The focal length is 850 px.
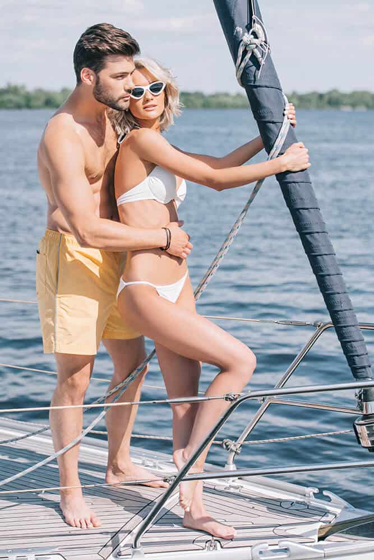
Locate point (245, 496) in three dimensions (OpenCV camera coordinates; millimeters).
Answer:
(319, 1185, 4652)

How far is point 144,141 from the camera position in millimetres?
3996

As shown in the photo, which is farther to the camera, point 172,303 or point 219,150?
point 219,150

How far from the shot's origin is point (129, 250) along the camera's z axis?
405cm

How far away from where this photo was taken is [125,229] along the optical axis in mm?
3994

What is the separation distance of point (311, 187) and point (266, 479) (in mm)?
1790

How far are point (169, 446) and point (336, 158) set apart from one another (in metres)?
39.5

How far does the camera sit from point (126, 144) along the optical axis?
408cm

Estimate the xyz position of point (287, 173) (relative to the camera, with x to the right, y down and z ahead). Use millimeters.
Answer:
(472, -497, 3980)

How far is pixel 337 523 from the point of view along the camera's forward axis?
413 centimetres

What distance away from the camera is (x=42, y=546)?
3971 mm

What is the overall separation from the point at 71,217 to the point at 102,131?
57cm

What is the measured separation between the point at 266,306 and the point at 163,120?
933 centimetres

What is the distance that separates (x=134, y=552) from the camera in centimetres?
387

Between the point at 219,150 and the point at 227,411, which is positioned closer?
the point at 227,411

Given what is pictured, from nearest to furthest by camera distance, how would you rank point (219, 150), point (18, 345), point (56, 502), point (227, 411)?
point (227, 411)
point (56, 502)
point (18, 345)
point (219, 150)

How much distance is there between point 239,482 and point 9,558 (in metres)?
1.47

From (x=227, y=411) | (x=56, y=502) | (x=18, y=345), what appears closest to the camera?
(x=227, y=411)

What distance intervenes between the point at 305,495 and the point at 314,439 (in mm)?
3589

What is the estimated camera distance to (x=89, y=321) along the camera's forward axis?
13.9 feet

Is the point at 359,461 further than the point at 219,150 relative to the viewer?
No

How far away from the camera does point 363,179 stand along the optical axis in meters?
35.8

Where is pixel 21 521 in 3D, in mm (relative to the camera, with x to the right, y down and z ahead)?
(-836, 1223, 4301)
